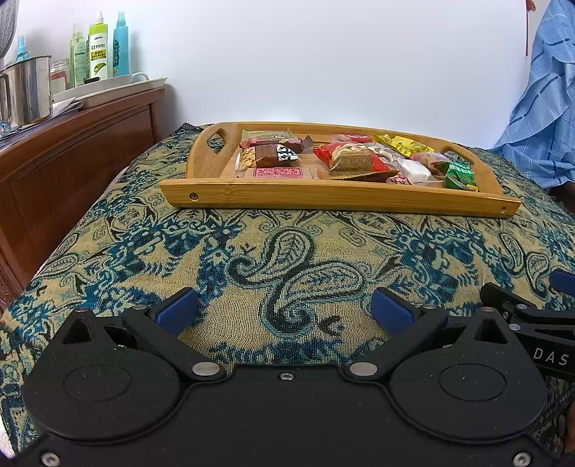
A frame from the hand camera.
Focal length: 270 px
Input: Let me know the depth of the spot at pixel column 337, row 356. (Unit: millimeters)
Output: roughly 122 millimeters
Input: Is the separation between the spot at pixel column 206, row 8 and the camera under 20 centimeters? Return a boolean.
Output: false
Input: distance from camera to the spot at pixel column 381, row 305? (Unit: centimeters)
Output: roughly 12 centimeters
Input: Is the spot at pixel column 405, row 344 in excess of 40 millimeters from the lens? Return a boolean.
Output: true
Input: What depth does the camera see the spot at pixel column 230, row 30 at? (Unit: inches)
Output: roughly 19 inches
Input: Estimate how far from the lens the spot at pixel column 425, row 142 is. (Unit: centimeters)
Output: roughly 40 centimeters
